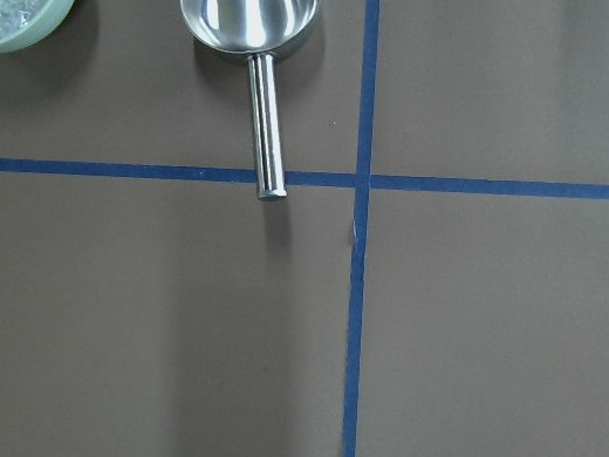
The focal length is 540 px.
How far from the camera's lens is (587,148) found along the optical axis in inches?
14.80

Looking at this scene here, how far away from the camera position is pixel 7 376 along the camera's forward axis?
408 millimetres

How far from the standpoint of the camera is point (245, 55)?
1.140 ft

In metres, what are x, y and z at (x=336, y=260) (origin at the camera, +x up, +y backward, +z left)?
(-0.023, -0.389, -0.023)

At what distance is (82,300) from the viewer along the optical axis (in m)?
0.404

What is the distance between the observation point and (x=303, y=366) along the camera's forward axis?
0.391m

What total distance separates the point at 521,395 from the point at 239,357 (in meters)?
0.198

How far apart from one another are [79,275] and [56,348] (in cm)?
5.6

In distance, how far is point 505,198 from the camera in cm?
38.0

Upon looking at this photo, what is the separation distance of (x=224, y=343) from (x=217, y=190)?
0.367 ft

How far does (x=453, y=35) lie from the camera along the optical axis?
0.383 metres

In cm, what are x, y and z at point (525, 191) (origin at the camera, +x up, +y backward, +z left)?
(2.6, -37.9, -15.4)

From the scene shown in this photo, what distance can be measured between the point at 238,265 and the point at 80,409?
0.159m

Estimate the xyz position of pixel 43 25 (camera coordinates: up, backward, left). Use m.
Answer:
(0.138, -0.362, 0.177)

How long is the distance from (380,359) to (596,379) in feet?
0.482

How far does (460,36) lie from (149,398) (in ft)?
1.133

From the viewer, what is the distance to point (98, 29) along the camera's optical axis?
1.324 feet

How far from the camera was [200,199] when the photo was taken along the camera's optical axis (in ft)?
1.304
